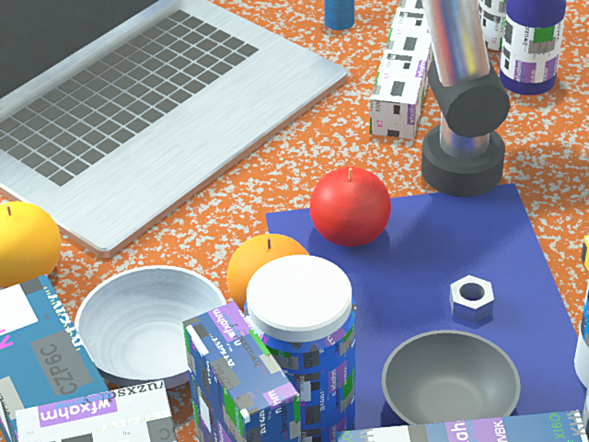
Input: How much distance separates the camera from the bowl near [449, 378]? Use inches. No need to be exact.
Output: 40 inches
Input: Depth estimate for the box near [402, 74], please. Use inches. No need to be exact.
Output: 48 inches
Input: distance from camera to the nut near [475, 291]? Use inches. No need to be exact.
Output: 42 inches
Input: Estimate how far from the lens the spot at pixel [362, 335] is. Use inches. No need to be exact.
Output: 41 inches
Input: Does the gap between the lens and the spot at pixel [161, 311] exceed 30 inches?
Output: yes
Input: What is the distance between the camera and the spot at pixel [189, 258]? Use inches. No need to be exact.
Output: 44 inches
